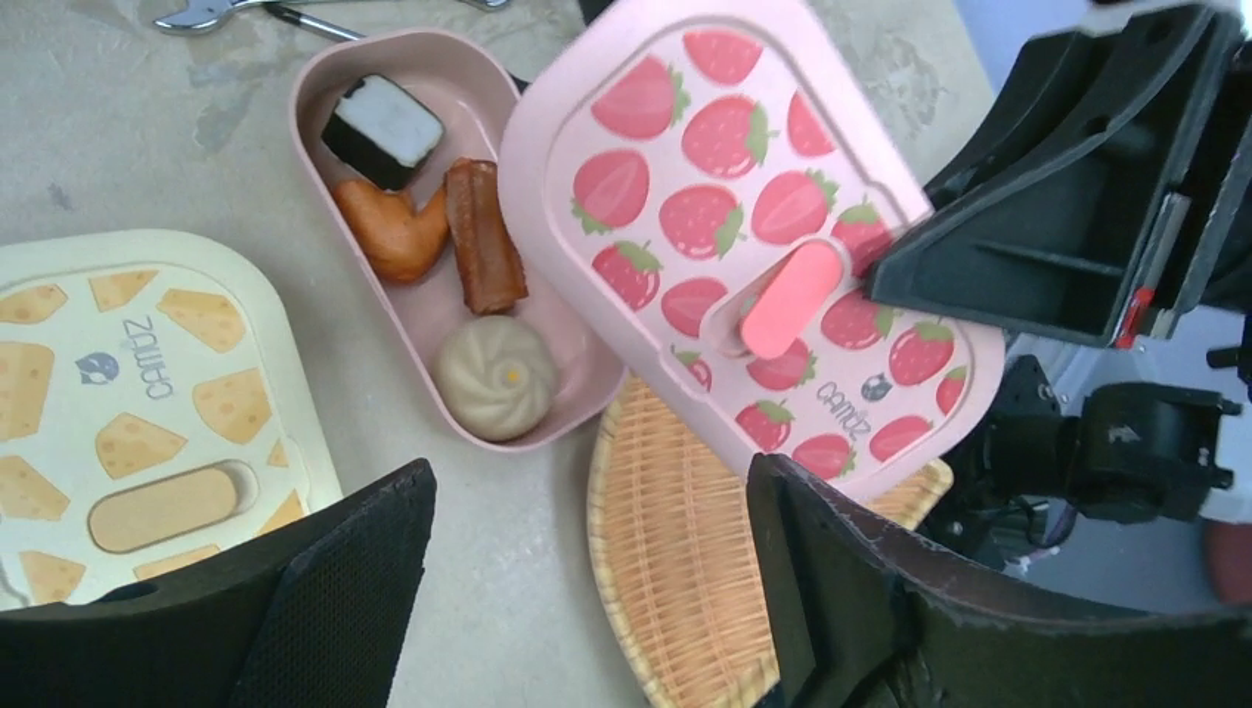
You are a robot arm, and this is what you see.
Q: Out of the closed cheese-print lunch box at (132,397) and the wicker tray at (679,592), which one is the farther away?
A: The wicker tray.
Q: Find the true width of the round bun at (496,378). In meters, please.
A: Approximately 0.054 m.
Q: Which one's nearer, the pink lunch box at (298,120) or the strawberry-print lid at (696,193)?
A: The strawberry-print lid.
